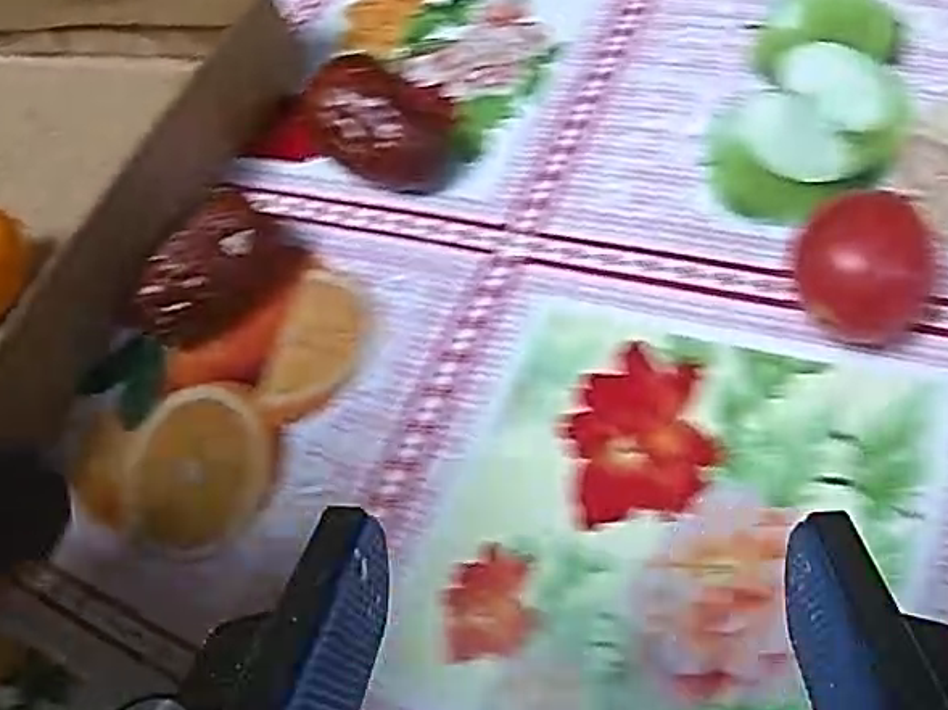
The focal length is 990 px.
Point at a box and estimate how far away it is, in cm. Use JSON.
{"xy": [84, 103], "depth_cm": 32.7}
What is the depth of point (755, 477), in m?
0.189
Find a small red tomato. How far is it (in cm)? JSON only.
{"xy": [861, 255], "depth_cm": 18.7}
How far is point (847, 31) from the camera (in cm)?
26.0
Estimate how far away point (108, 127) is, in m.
0.313
